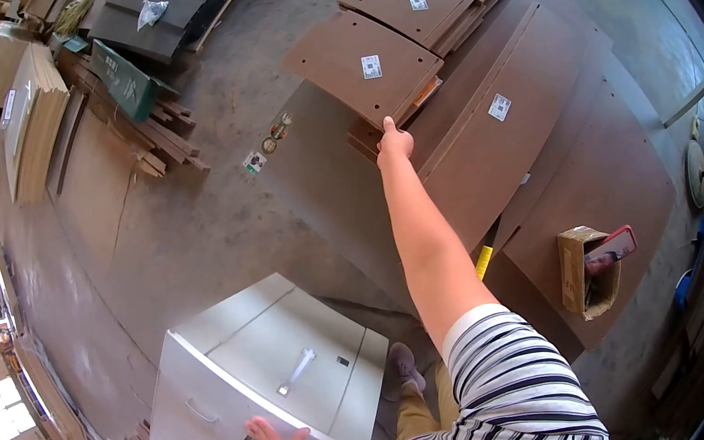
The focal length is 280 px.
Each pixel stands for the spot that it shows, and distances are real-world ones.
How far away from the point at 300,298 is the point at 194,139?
952 millimetres

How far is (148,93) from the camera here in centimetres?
108.0

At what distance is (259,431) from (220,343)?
0.818 ft

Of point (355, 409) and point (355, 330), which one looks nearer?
point (355, 409)

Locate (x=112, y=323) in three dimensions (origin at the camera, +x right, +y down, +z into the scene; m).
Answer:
(-1.807, 0.811, 1.480)

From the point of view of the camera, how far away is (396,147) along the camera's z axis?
499mm

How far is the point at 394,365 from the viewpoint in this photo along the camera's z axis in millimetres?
1070

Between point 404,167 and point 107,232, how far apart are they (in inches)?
81.24

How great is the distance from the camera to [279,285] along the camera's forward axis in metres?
1.03

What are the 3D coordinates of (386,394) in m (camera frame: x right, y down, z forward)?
(0.180, 0.811, 1.136)

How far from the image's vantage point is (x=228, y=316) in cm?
72.1

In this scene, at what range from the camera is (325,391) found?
632 mm

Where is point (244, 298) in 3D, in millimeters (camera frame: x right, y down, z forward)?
(-340, 254, 839)

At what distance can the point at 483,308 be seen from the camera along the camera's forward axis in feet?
0.84

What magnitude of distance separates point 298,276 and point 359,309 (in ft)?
1.02

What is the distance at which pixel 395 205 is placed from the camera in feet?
1.44

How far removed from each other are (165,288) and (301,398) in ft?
4.01

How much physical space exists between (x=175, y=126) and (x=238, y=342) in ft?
3.88

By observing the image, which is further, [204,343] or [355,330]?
[355,330]

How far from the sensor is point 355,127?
68.1cm
